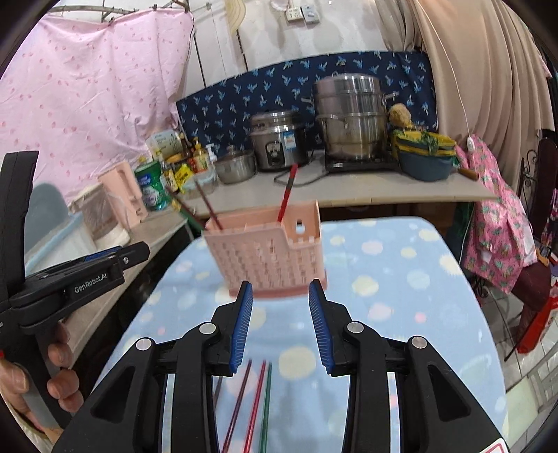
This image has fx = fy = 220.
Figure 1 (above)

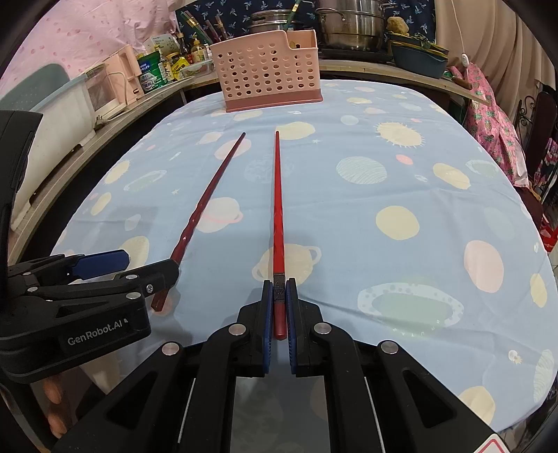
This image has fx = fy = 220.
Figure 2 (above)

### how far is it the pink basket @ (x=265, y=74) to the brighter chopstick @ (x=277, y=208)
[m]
0.293 metres

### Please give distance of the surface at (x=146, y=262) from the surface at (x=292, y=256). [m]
0.125 metres

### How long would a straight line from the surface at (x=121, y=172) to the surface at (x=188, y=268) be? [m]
0.292 metres

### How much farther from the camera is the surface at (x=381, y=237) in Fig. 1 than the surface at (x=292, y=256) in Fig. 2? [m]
0.310 metres

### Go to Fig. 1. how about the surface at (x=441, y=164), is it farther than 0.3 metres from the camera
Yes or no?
yes

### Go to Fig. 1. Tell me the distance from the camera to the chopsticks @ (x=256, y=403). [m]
0.215 metres

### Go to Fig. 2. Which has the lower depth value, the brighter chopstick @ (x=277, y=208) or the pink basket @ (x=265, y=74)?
the brighter chopstick

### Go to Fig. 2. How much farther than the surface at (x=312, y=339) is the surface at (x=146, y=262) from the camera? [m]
0.087 metres

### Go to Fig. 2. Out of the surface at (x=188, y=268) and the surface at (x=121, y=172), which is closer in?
the surface at (x=188, y=268)

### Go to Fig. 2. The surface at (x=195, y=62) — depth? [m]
0.791 metres

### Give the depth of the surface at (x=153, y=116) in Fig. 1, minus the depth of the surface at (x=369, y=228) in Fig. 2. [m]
0.752 metres

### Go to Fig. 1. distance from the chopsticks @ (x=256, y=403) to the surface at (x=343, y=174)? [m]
0.747 metres

